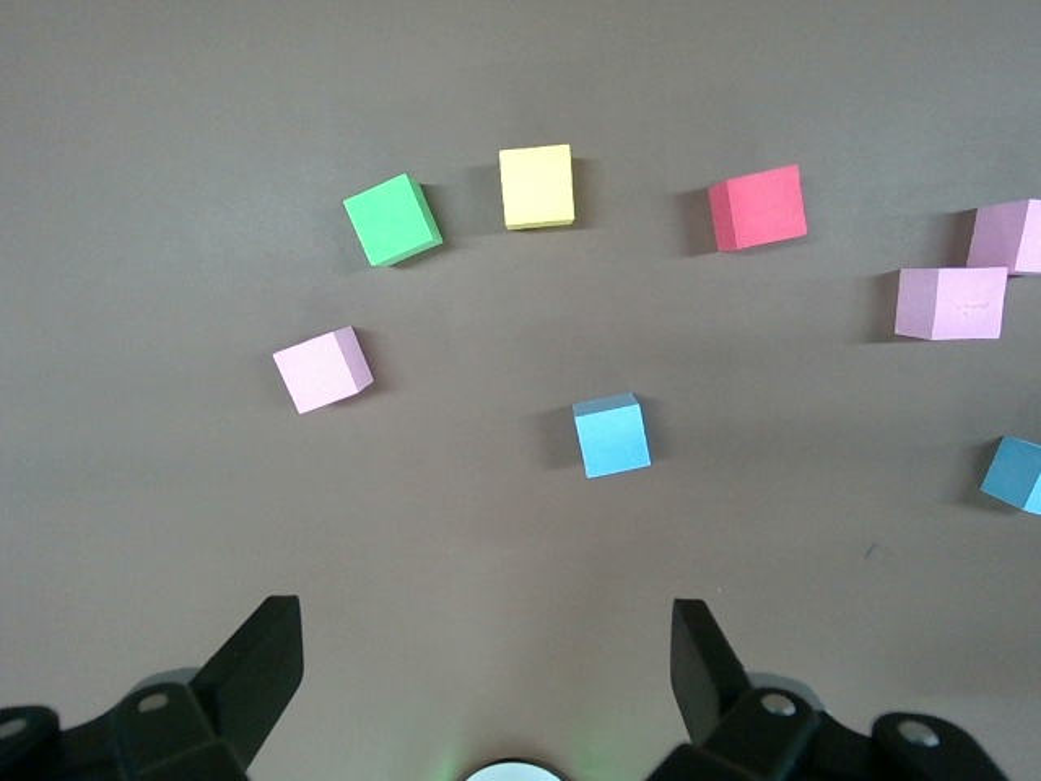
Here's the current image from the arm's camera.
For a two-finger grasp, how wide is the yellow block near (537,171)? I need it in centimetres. Around 5.8 centimetres
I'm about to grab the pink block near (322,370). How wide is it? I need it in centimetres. Around 7.5 centimetres
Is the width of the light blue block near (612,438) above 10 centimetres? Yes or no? No
